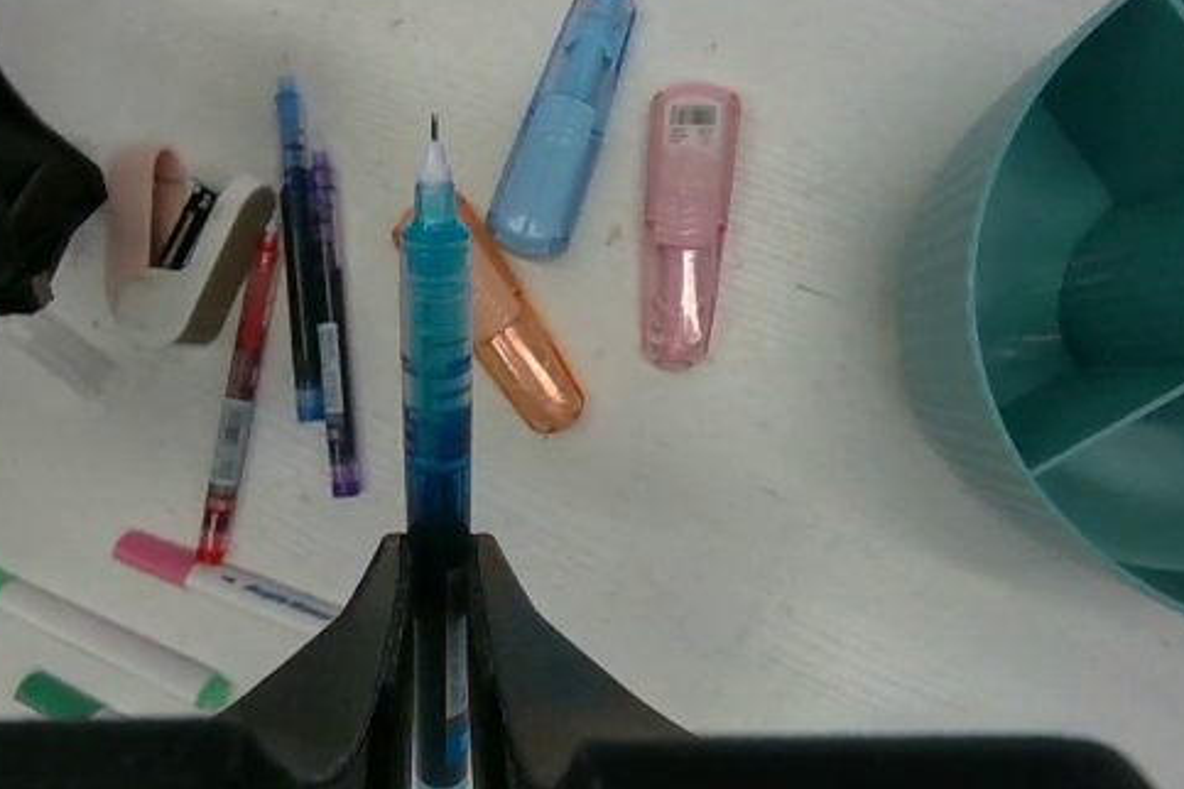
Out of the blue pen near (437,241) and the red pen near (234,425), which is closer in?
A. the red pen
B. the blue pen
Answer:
B.
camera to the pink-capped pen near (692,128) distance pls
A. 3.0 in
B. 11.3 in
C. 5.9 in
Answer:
B.
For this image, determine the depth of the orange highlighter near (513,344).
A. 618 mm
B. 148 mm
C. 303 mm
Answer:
C.
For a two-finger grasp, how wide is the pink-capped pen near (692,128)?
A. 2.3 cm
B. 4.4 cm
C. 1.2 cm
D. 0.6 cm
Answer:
A.
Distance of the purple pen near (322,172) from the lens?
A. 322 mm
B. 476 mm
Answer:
A.
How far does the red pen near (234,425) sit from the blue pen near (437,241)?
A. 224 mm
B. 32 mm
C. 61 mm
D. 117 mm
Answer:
A.
